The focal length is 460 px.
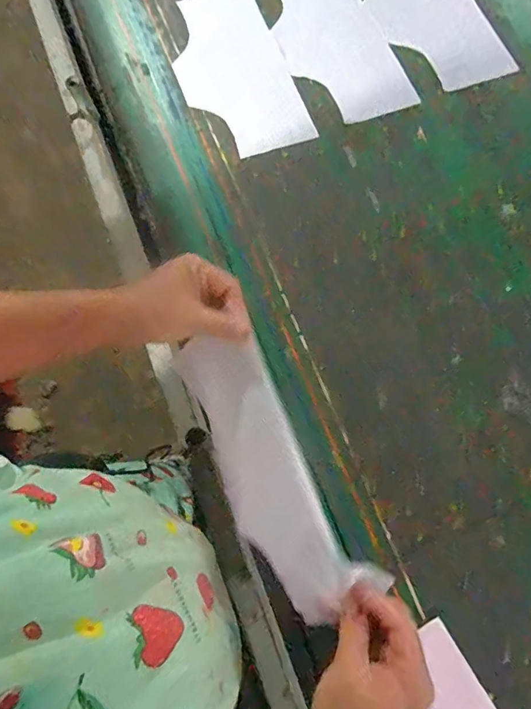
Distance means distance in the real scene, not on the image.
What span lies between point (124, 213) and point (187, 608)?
1.613ft

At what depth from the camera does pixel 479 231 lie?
22.96 inches

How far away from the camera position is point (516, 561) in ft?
1.630

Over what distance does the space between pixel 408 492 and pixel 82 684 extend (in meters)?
0.371

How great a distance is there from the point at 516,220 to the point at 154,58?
22.14 inches

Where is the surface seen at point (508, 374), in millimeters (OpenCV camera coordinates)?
(280, 24, 541)

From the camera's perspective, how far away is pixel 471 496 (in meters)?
0.515

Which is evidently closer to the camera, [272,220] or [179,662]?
[179,662]

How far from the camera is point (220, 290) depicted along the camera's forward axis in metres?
0.444

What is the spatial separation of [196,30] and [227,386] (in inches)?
23.40

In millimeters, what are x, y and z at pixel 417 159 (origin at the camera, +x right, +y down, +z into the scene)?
(206, -263, 638)

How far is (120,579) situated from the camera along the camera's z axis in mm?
312

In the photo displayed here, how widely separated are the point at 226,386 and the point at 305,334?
0.151 metres

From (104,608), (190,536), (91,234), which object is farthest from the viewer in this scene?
(91,234)

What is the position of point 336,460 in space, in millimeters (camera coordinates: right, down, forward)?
(81, 122, 525)

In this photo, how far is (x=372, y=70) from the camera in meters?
0.679

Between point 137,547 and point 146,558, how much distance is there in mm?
10

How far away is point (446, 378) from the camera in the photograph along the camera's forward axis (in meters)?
0.543

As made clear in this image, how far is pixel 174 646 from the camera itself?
1.060ft

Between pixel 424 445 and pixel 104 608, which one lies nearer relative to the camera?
pixel 104 608

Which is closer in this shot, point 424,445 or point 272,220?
point 424,445

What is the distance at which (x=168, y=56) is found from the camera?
27.20 inches

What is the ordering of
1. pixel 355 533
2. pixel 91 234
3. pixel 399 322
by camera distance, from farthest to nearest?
pixel 91 234, pixel 399 322, pixel 355 533
